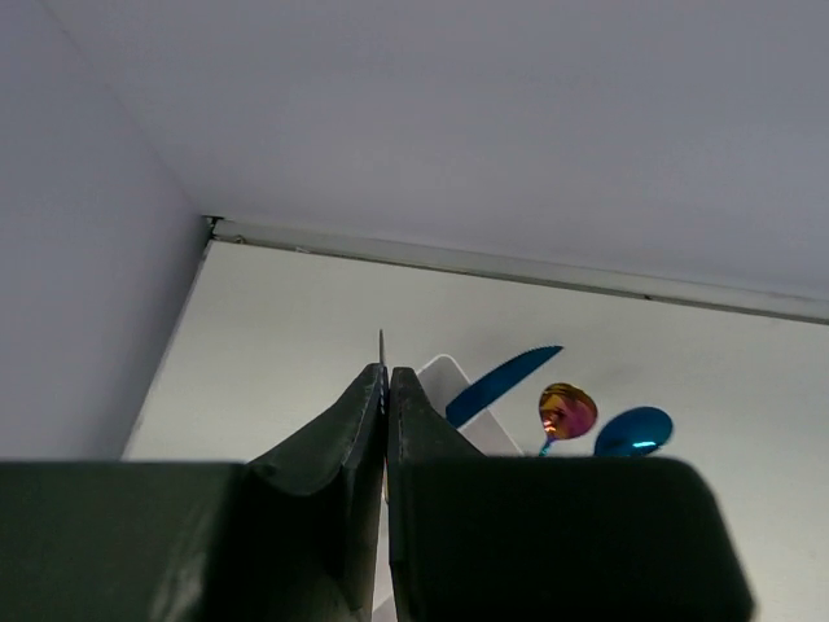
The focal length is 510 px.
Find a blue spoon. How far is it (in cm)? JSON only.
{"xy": [635, 430], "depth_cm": 34.2}
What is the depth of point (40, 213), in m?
0.40
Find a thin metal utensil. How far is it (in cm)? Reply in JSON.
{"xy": [381, 341], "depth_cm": 50.3}
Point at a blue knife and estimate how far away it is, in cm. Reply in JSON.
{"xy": [503, 385], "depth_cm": 34.3}
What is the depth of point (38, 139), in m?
0.39
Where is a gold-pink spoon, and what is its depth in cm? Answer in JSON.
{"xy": [567, 410], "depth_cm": 32.4}
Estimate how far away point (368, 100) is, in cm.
39.4
